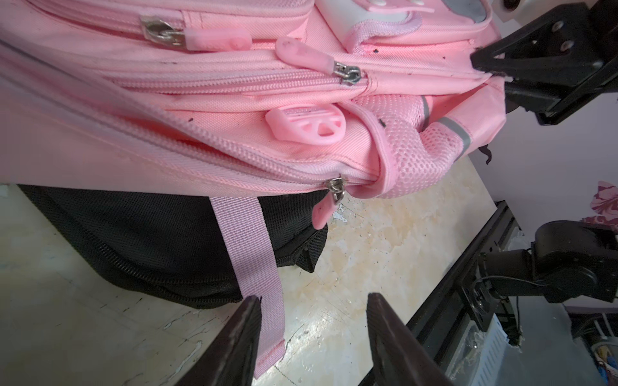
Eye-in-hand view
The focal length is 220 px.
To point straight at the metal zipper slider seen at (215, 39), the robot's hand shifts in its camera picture up.
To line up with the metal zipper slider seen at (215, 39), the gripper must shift left.
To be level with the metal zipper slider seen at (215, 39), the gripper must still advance 5.0 centimetres.
